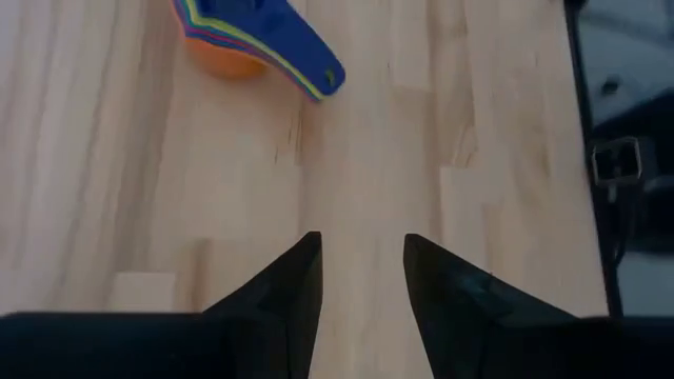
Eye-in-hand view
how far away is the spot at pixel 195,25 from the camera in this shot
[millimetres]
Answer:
237 millimetres
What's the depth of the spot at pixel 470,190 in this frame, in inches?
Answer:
13.6 inches
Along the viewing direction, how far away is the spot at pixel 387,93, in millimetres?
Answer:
341 millimetres
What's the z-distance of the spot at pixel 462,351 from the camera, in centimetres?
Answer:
7.0 centimetres
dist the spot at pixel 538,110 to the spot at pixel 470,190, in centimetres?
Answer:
14.3 centimetres
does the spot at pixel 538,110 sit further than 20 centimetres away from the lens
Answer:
Yes
